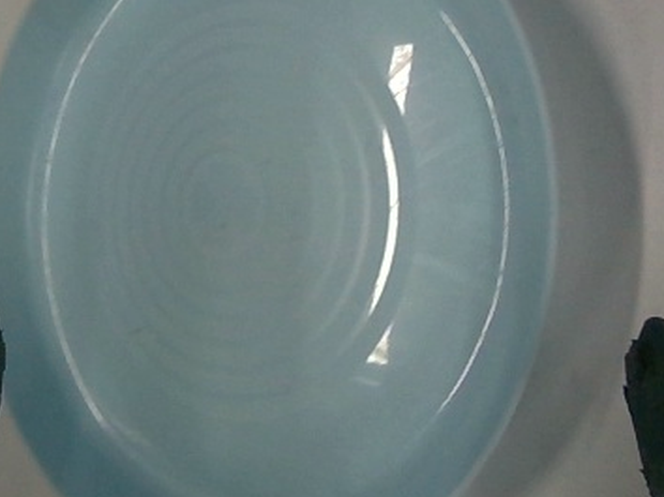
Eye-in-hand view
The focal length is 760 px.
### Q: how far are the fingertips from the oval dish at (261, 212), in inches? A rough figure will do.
4

